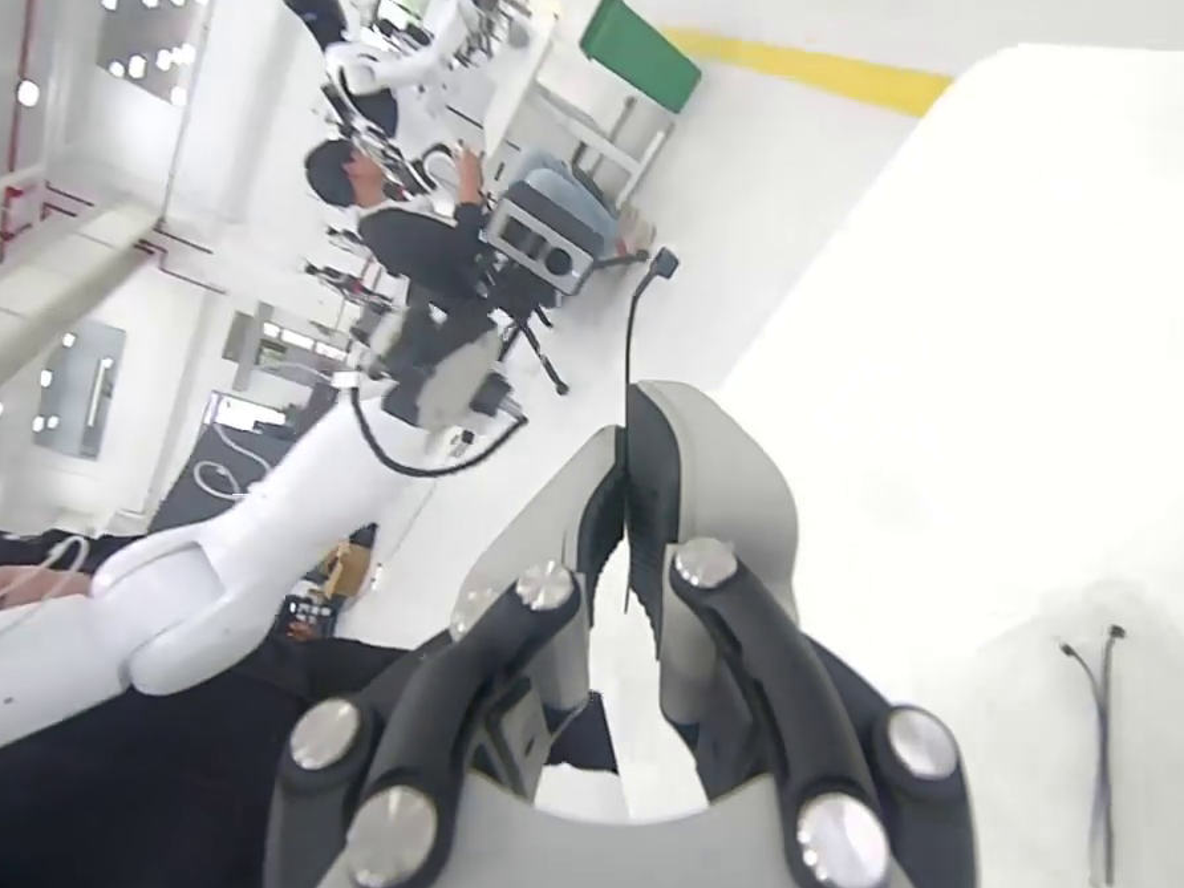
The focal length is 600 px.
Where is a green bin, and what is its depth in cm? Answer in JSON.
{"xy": [616, 40], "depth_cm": 228.7}
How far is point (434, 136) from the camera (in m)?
2.618
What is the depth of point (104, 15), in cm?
507.4
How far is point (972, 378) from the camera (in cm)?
34.3
